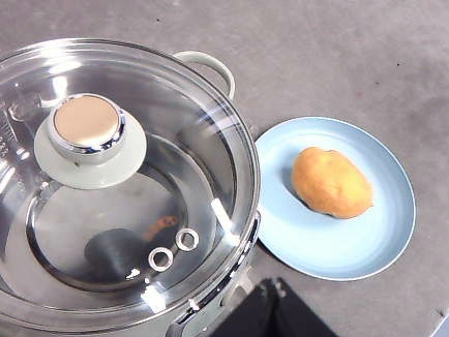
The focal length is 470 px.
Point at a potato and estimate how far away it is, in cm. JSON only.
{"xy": [331, 181], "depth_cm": 49.2}
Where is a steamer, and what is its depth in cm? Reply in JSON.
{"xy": [208, 312], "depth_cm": 36.8}
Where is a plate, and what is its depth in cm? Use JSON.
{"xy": [375, 236], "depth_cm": 52.3}
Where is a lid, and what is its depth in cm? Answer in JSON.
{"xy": [90, 173], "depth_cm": 31.1}
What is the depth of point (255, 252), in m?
0.491
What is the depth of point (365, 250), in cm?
51.3
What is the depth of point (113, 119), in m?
0.307
